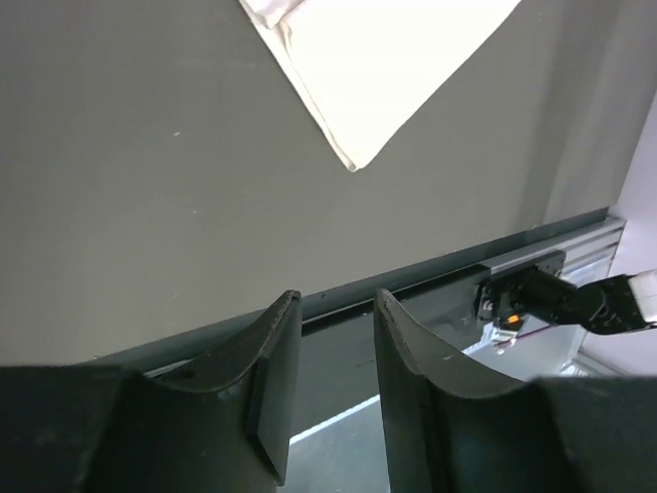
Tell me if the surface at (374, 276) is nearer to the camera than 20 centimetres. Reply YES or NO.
NO
